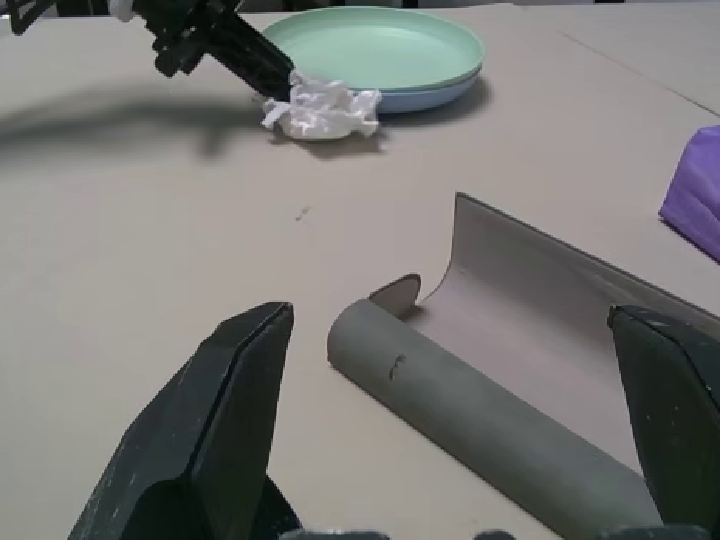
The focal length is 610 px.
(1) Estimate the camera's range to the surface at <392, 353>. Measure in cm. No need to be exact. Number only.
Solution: 24
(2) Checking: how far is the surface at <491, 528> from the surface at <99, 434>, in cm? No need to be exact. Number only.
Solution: 14
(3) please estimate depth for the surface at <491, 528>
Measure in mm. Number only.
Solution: 209
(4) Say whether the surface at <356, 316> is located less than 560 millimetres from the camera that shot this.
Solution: yes
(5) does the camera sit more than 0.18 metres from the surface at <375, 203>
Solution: yes
